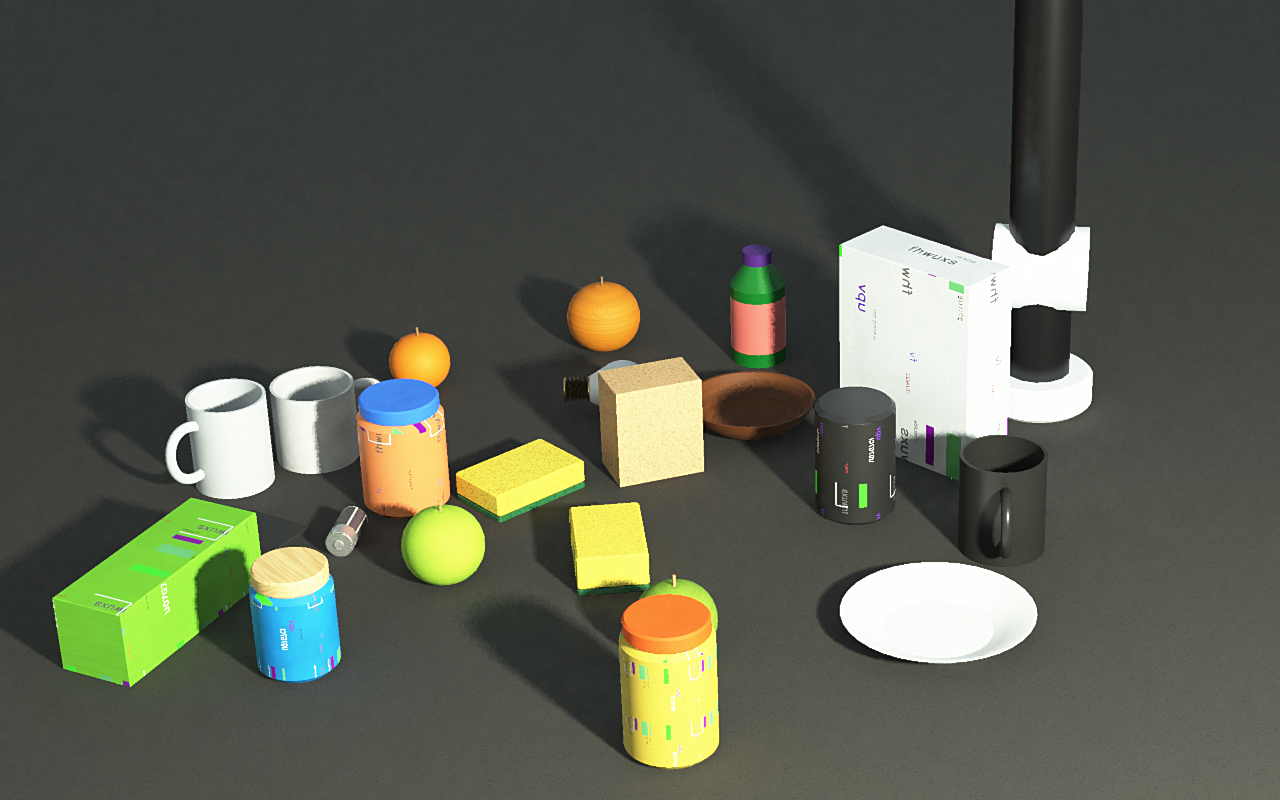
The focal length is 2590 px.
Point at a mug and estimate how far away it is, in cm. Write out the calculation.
Pixel: (1002, 500)
Edge pixels: (1001, 566), (1003, 434)
Apparent span = sqrt((1003 - 1001)^2 + (566 - 434)^2) = 132 px
Actual span: about 12.1 cm
Depth = focal length * actual span / apparent span = 2590 * 12.1 / 132 = 237.4 cm
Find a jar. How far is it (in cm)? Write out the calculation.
Pixel: (402, 448)
Edge pixels: (359, 452), (445, 444)
Apparent span = sqrt((445 - 359)^2 + (452 - 444)^2) = 86 px
Actual span: about 8.1 cm
Depth = focal length * actual span / apparent span = 2590 * 8.1 / 86 = 243.9 cm
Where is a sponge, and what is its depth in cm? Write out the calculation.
Pixel: (609, 549)
Edge pixels: (572, 551), (646, 546)
Apparent span = sqrt((646 - 572)^2 + (551 - 546)^2) = 74 px
Actual span: about 6.5 cm
Depth = focal length * actual span / apparent span = 2590 * 6.5 / 74 = 227.5 cm
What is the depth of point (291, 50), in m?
3.704
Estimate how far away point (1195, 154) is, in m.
3.200
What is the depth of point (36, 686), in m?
2.190
